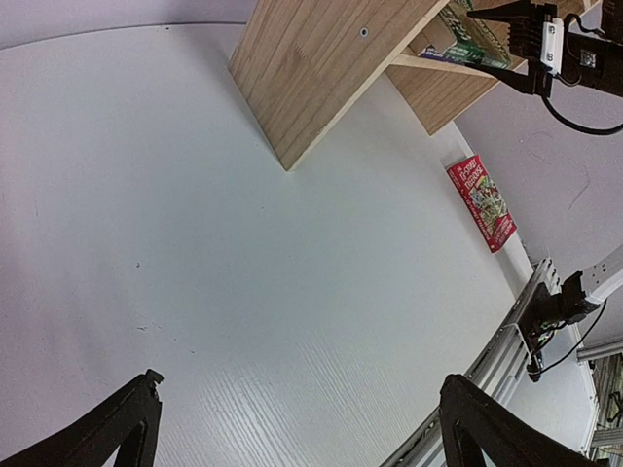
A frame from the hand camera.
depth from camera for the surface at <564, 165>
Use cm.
60.6

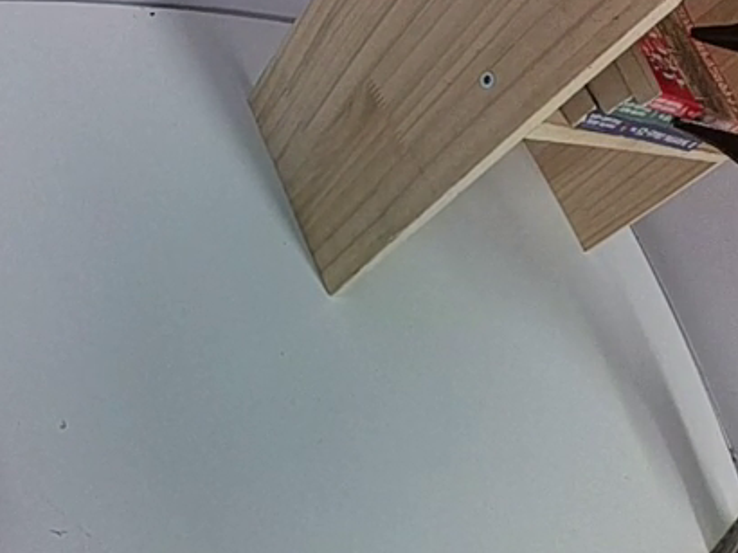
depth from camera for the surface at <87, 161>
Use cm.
40.6

